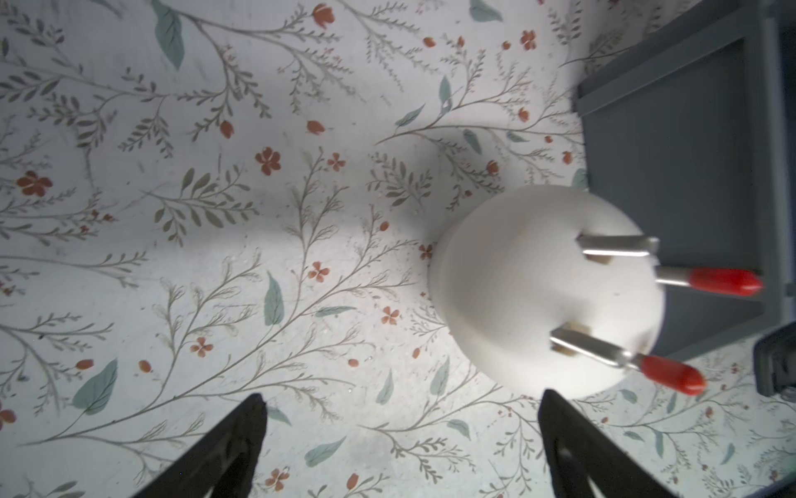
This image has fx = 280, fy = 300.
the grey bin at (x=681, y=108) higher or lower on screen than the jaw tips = higher
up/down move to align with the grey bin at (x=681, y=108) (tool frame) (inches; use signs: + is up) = 3
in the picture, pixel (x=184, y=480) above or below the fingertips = below
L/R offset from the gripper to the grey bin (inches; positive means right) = 7
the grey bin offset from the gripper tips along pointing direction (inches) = 6
